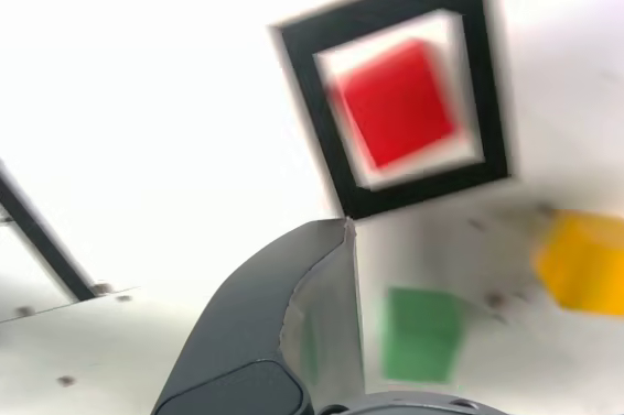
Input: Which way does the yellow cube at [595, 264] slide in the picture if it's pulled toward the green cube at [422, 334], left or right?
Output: left
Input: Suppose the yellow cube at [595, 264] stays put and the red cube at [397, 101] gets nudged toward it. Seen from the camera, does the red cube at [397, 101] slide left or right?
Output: right
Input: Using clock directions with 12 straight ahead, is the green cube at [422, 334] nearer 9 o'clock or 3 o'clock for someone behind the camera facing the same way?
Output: 3 o'clock
